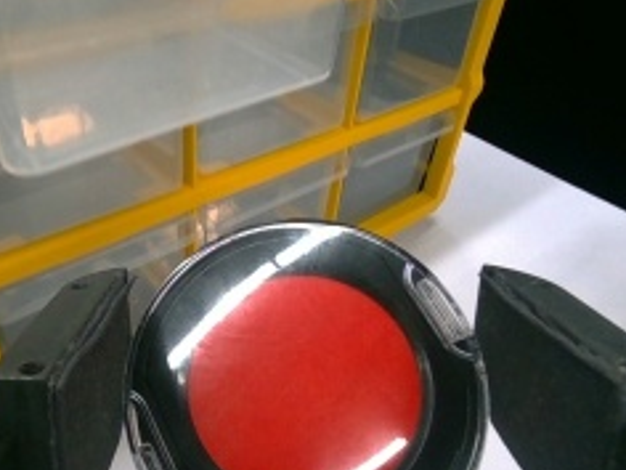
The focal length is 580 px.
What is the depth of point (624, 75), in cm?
81.8
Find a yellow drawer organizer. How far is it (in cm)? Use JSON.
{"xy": [213, 195], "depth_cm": 32.0}
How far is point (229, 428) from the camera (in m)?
0.081
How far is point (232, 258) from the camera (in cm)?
9.1
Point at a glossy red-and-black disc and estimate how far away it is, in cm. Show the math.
Position in the image: (306, 396)
Edges: (131, 402), (484, 402)
Size in pixels = 484 - 131 = 353 px
Actual size ≈ 5.1 cm
Depth = focal length × actual size / size in pixels = 580 × 5.1 / 353 = 8.4 cm
